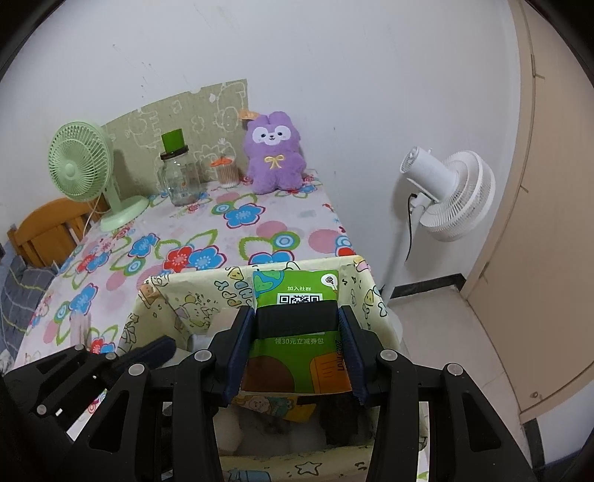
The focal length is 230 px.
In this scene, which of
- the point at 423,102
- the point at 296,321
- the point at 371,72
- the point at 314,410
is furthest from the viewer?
the point at 423,102

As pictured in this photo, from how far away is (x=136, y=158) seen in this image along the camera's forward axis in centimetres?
52.6

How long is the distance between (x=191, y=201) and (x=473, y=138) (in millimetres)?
962

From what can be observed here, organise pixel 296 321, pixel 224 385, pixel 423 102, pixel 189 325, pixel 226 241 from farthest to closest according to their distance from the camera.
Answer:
pixel 423 102, pixel 226 241, pixel 189 325, pixel 296 321, pixel 224 385

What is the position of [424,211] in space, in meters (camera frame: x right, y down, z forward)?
(0.374, -0.123, 0.581)

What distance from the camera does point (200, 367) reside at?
2.69 inches

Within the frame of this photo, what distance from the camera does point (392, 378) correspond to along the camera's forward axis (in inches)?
2.47

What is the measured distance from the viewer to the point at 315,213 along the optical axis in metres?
0.427

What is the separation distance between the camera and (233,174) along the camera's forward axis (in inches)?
21.53

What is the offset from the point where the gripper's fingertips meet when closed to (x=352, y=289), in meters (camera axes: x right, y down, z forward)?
(0.047, -0.007, 0.058)

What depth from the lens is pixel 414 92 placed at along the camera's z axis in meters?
0.487

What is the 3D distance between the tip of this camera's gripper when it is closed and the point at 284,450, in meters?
0.125

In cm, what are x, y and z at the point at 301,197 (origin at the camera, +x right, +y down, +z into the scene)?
(1.4, -12.4, 48.6)

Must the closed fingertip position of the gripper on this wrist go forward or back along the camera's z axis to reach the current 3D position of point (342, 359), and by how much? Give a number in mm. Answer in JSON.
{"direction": "back", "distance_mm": 34}

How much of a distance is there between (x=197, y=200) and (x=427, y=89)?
747 mm

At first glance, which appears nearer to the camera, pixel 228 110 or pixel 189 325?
pixel 189 325

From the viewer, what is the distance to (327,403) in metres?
0.142

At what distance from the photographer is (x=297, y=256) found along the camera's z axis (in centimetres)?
33.6

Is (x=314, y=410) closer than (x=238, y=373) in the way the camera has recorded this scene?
No

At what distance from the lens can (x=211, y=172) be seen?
1.983 ft

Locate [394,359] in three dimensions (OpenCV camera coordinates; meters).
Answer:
(0.036, 0.039, 0.072)

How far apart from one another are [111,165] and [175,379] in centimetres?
55.2

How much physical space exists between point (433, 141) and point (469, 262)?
766 mm

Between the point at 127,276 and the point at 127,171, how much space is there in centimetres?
43.9

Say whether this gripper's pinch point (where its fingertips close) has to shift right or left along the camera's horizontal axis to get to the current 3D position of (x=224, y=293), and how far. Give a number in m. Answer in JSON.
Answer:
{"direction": "left", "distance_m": 0.061}

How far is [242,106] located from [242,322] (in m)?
0.590

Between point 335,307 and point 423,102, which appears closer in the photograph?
point 335,307
